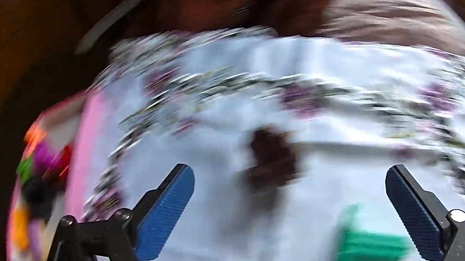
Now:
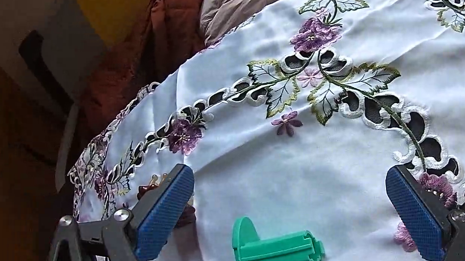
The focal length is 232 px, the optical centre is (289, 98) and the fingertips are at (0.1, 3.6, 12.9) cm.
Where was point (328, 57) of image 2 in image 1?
[442, 122]
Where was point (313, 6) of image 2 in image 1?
[442, 75]
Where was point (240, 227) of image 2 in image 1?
[353, 212]
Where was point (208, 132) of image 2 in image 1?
[328, 115]
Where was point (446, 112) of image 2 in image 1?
out of view
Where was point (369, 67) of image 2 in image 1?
out of view
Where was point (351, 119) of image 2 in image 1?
[444, 175]
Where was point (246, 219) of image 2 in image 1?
[358, 208]
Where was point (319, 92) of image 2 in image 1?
[429, 143]
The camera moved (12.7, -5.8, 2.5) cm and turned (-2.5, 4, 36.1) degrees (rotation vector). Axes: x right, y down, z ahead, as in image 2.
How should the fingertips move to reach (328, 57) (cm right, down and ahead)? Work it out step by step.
Match in image 1: (442, 122)
Lens distortion: too large to triangulate
Estimated depth ~ 25.4 cm
Right of the camera = (x - centre x) * depth / focal length = (328 - 289) * 25.4 / 232 = 4.3 cm
Down from the camera = (y - centre y) * depth / focal length = (57 - 98) * 25.4 / 232 = -4.5 cm
Offset = (right, down, depth) - fingertips = (4.3, -4.5, 25.4) - (0.1, 3.6, 12.9) = (4.2, -8.1, 12.5) cm
Between the fingers? no
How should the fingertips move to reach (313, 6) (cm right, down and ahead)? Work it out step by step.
Match in image 1: (442, 75)
Lens distortion: too large to triangulate
Estimated depth ~ 31.5 cm
Right of the camera ~ 3.4 cm
Down from the camera ~ -13.2 cm
Offset = (right, down, depth) - fingertips = (3.4, -13.2, 31.5) - (0.1, 3.6, 12.9) = (3.3, -16.8, 18.6) cm
Between the fingers? no
